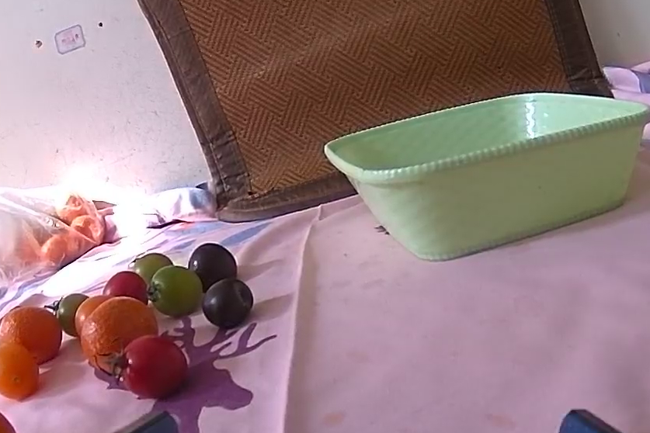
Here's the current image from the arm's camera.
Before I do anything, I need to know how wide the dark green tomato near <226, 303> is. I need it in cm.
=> 2.3
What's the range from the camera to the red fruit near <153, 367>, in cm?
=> 21.3
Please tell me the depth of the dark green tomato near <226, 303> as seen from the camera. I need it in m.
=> 0.255
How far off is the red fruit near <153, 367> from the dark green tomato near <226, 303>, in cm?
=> 5.2
